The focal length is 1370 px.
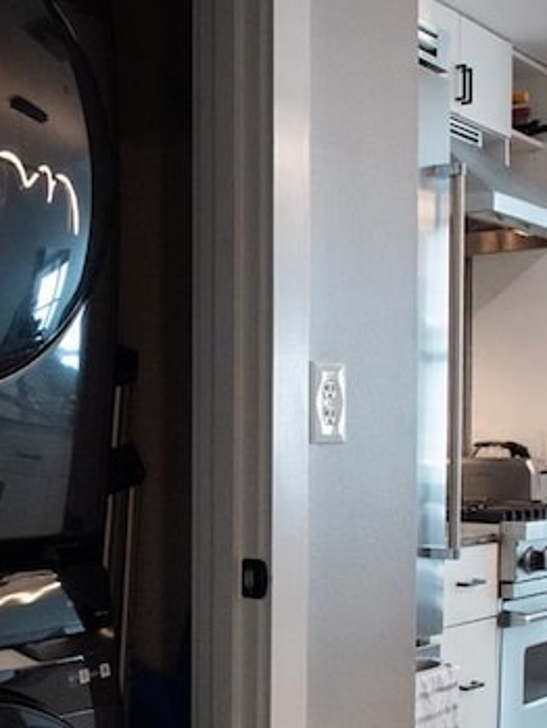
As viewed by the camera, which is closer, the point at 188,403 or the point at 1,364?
the point at 1,364

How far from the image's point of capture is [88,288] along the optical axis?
184 centimetres

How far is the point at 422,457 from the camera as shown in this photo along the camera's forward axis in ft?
10.2

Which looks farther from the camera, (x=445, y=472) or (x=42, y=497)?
(x=445, y=472)

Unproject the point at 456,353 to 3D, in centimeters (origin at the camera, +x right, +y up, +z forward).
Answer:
(43, 2, 329)

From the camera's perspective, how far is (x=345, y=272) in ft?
6.91

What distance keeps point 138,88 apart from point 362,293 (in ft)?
1.70

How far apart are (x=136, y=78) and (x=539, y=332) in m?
2.81

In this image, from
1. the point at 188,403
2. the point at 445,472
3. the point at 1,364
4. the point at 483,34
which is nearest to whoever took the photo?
the point at 1,364

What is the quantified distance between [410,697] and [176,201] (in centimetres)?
88

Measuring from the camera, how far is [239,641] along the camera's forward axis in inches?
75.1

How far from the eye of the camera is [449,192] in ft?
11.0

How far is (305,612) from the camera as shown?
1967 mm

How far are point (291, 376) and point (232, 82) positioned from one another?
16.4 inches

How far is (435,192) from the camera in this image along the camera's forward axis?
328 centimetres

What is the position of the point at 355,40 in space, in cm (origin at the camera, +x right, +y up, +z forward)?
(12, 48, 214)

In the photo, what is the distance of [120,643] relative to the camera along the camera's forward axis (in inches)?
84.7

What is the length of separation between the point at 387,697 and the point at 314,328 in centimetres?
60

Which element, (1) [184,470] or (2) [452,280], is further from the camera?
(2) [452,280]

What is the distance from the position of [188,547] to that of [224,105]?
672 mm

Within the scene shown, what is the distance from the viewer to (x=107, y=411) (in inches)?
74.4

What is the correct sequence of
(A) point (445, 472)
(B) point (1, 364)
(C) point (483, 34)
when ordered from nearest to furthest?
(B) point (1, 364)
(A) point (445, 472)
(C) point (483, 34)

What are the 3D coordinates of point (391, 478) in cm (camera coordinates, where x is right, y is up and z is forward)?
(19, -18, 219)
